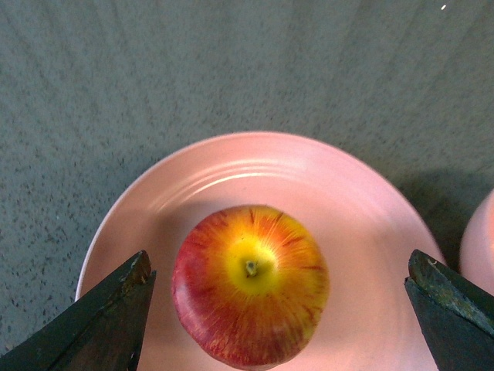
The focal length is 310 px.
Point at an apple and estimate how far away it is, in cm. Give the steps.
Pixel: (251, 284)
Edges: (178, 253), (320, 318)
Apparent span = √((320 − 178)² + (318 − 253)²) = 156 px
True span ≈ 6.3 cm
Distance = focal length × true span ÷ apparent span = 310 × 6.3 ÷ 156 = 12.5 cm
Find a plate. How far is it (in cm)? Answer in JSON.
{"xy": [347, 233], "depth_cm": 20.0}
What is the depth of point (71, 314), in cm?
7.0
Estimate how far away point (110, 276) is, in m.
0.084
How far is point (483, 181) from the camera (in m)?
0.243
